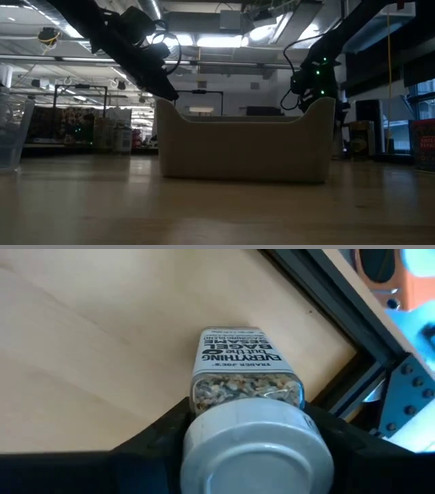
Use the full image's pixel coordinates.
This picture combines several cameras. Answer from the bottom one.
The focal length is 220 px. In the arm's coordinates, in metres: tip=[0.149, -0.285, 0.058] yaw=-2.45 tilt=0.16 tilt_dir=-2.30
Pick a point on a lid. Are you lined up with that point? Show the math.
Lid: pixel (256, 446)
Spot straight below the gripper: (238, 409)
Offset right in the image ~ -0.008 m (as if seen from straight overhead; perspective puts the point's pixel right of the landing spot)
Offset up in the image ~ 0.014 m (as if seen from straight overhead; perspective puts the point's pixel below the landing spot)
Image right, in the arm's axes = (cos(yaw), sin(yaw)) = (cos(-2.45), sin(-2.45)) = (-0.770, -0.638)
Image up, in the arm's axes = (-sin(yaw), cos(yaw)) = (0.638, -0.770)
Move = offset right * image right + offset up * image up = -0.008 * (-0.770, -0.638) + 0.014 * (0.638, -0.770) = (0.015, -0.006) m
Target = tip + move = (0.149, -0.285) + (0.015, -0.006) = (0.164, -0.291) m
Length of the move = sqrt(0.015**2 + (-0.006)**2) = 0.016 m
Lined up (within 0.02 m)? 0.016 < 0.02, so yes
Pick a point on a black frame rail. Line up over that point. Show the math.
Black frame rail: pixel (326, 290)
Spot straight below the gripper: (238, 409)
Offset right in the image ~ 0.067 m
Offset up in the image ~ 0.056 m
Image right, in the arm's axes = (cos(yaw), sin(yaw)) = (cos(-2.45), sin(-2.45)) = (-0.770, -0.638)
Image up, in the arm's axes = (-sin(yaw), cos(yaw)) = (0.638, -0.770)
Move = offset right * image right + offset up * image up = 0.067 * (-0.770, -0.638) + 0.056 * (0.638, -0.770) = (-0.016, -0.086) m
Target = tip + move = (0.149, -0.285) + (-0.016, -0.086) = (0.133, -0.371) m
Length of the move = sqrt((-0.016)**2 + (-0.086)**2) = 0.087 m
Already lined up (within 0.02 m)? 0.087 >= 0.02, so no
